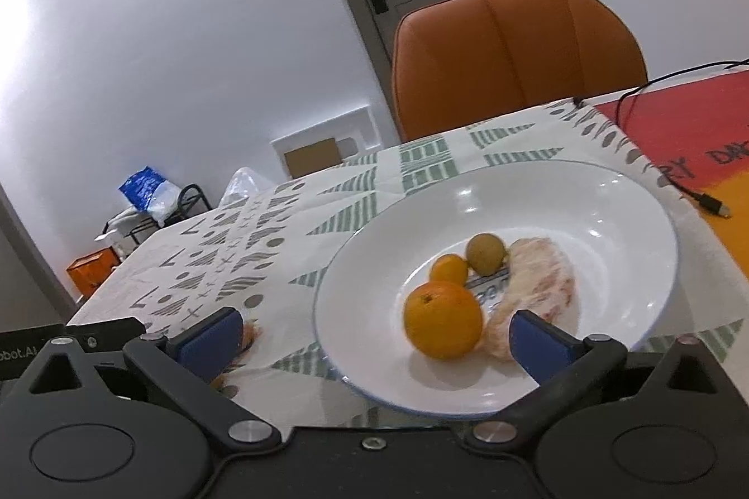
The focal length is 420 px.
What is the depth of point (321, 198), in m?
0.46
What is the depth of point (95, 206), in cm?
202.7
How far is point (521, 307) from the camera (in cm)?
19.3
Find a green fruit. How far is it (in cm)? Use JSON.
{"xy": [486, 254], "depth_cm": 23.9}
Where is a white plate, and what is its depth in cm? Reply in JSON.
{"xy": [641, 245], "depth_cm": 18.5}
